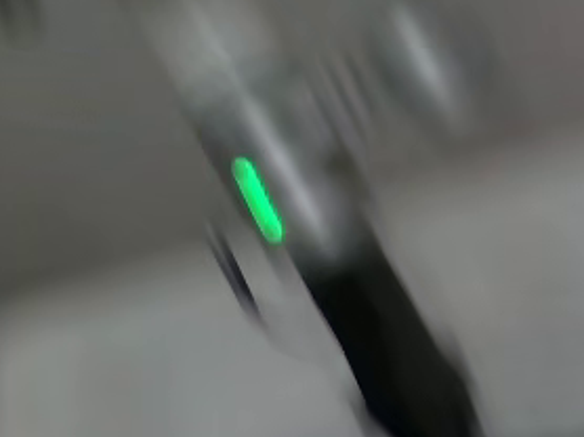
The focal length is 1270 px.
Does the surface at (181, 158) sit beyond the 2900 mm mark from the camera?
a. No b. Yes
a

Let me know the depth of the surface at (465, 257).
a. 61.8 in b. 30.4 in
b

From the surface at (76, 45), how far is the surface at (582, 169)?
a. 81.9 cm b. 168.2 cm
a

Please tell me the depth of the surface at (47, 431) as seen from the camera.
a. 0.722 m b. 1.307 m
a

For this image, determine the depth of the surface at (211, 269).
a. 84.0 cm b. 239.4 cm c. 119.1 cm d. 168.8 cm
a

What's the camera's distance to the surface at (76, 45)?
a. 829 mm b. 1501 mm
b

